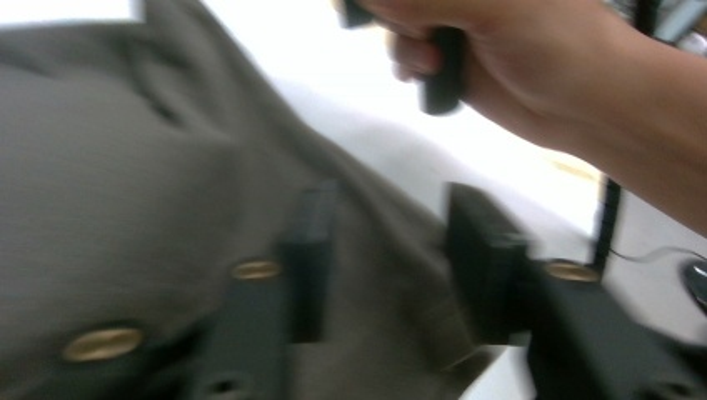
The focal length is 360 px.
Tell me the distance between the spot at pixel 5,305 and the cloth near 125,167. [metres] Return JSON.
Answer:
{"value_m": 0.051}
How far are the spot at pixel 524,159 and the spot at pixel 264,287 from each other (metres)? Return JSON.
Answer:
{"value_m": 0.250}
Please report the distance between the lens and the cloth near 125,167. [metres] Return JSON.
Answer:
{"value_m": 0.124}
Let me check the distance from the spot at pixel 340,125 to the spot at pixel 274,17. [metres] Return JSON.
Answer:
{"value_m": 0.132}
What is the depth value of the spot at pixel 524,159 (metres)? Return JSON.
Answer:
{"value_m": 0.265}
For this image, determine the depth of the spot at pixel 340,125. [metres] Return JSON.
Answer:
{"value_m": 0.222}
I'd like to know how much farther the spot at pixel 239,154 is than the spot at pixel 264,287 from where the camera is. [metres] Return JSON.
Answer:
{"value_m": 0.096}
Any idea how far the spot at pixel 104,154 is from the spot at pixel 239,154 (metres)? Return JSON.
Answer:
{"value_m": 0.050}
